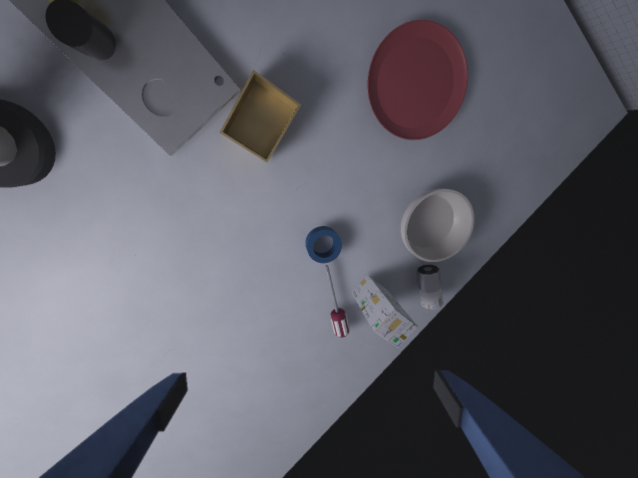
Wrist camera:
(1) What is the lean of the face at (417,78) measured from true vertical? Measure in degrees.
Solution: 90
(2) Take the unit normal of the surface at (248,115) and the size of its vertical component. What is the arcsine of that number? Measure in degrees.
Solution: 90
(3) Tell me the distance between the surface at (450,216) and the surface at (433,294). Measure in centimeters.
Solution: 11.9
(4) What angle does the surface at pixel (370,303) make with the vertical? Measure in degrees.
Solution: 0
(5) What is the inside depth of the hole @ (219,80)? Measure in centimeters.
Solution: 0.9
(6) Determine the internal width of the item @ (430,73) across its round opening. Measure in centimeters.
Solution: 13.1
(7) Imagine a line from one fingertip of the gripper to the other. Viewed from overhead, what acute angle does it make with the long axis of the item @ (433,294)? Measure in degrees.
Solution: 76
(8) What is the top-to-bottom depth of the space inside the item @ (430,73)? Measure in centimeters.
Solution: 0.7
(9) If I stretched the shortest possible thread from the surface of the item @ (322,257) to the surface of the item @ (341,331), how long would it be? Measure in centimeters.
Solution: 0.7
